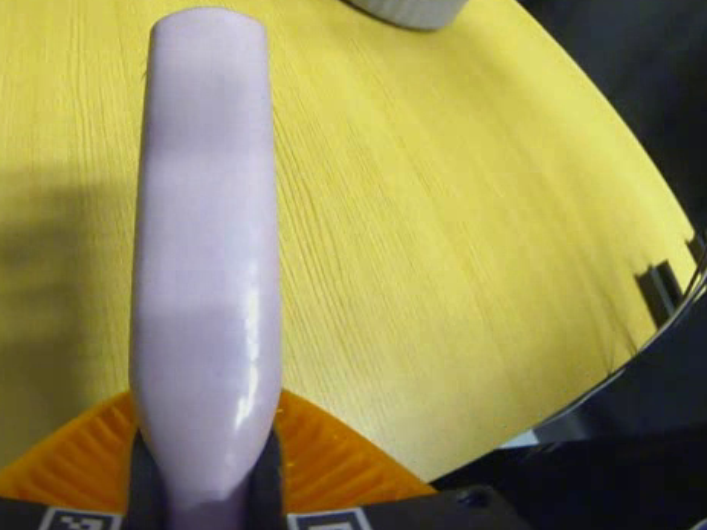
Based on this photo, what's the distance between the surface at [608, 124] and the pale lilac broom handle seen at [208, 222]? Tell me briefly. Answer: ~64.4 cm
How far is the surface at [345, 150] from me, looking through this camera? Answer in a sentence. Answer: I'd say 34.7 cm.
What is the distance between the camera and the pale lilac broom handle seen at [208, 222]? Answer in a sentence. Answer: It's about 11.1 cm away.
how far apart the surface at [318, 382] and the surface at [242, 63]
Tell me briefly. Answer: Best guess: 19.7 cm.
If I'm looking through this camera, how far away is the surface at [242, 63]? Answer in a sentence. Answer: It's 12.3 cm away.
